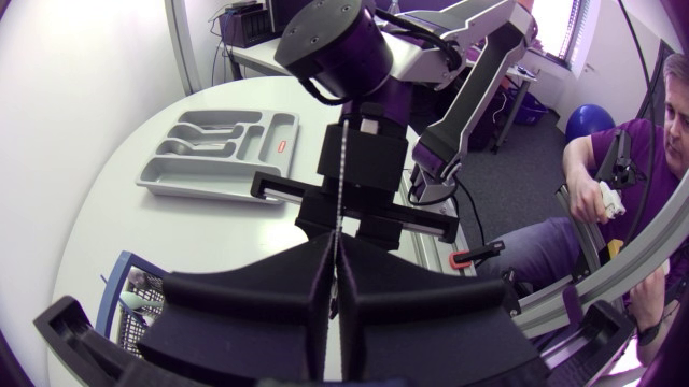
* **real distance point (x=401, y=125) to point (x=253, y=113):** 0.528 meters.
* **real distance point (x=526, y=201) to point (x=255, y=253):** 1.840 meters.
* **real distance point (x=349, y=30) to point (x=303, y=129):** 0.528 meters.
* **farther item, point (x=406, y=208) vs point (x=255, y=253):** Point (x=255, y=253).
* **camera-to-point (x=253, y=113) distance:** 0.612 meters.
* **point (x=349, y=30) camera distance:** 0.115 meters.
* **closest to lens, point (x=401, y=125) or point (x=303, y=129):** Point (x=401, y=125).
